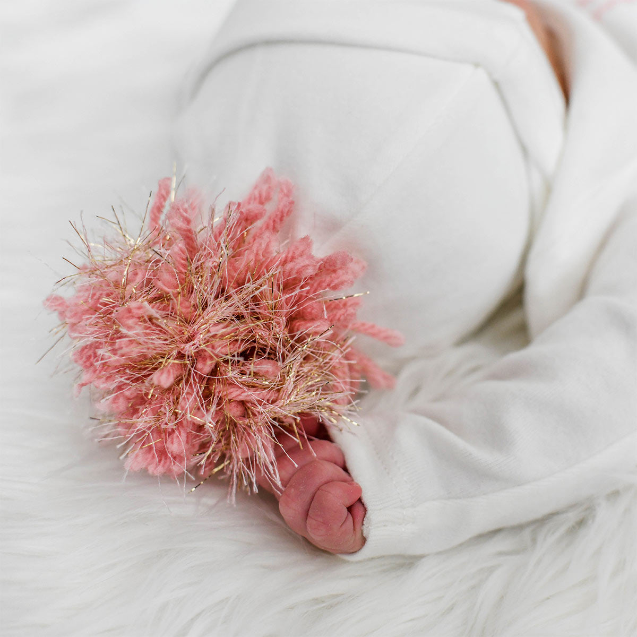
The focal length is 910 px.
Tell me how wide the blush pink yarn is. Give it in centimeters. Digits only.
10.0
